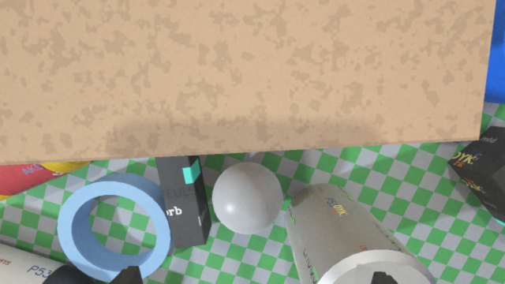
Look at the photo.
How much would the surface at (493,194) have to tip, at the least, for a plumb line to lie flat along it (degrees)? 0
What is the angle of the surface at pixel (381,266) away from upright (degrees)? 90
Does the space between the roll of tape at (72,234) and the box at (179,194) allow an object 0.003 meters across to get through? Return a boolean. True
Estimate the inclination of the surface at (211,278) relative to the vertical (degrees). 90
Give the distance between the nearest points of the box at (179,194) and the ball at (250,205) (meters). 0.012
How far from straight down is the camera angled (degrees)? 11
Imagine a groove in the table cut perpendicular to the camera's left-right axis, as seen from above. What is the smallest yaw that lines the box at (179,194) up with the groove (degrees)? 6
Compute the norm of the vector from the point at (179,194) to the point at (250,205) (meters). 0.063
